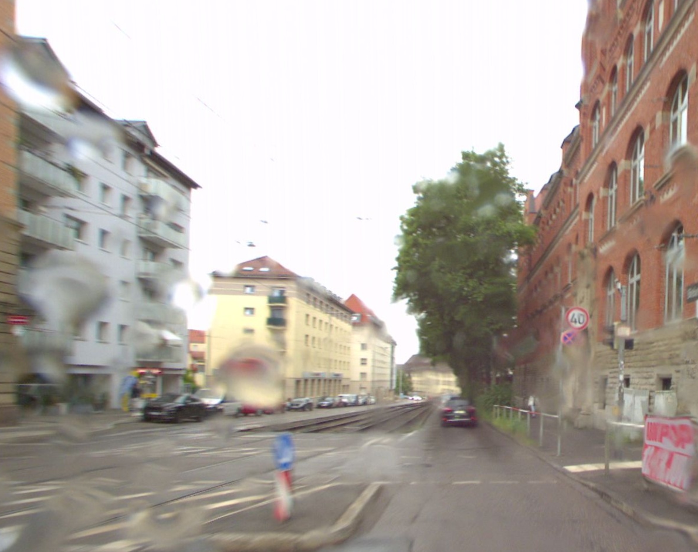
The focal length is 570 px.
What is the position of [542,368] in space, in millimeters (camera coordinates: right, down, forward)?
(15275, 6919, 42511)

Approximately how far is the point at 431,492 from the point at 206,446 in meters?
10.2

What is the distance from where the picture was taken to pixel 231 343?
2967 inches

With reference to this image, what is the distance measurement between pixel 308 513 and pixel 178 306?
43.3 m

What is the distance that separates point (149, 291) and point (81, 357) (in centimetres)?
901

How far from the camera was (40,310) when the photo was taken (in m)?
33.4

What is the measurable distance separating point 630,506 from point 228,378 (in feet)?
235

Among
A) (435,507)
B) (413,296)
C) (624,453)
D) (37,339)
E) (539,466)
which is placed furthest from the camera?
(413,296)

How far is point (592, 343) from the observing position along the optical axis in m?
22.4

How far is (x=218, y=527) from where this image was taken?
578 centimetres

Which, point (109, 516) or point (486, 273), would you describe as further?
point (486, 273)

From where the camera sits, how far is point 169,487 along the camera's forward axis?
9.29 meters

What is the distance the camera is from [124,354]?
4019cm

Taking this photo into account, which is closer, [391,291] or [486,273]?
[486,273]

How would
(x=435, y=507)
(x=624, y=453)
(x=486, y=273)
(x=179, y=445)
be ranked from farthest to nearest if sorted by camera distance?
(x=486, y=273), (x=179, y=445), (x=624, y=453), (x=435, y=507)

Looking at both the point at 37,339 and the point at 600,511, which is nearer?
the point at 600,511

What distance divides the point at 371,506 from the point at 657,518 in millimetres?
3574

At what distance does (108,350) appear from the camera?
127 ft

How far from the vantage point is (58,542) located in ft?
20.2

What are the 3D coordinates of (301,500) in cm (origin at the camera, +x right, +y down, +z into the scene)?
(-49, 239, 612)

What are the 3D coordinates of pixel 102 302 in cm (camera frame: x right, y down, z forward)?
(-1396, 195, 3849)

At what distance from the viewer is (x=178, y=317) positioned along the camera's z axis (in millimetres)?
44186

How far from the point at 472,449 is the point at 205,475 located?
7392 millimetres
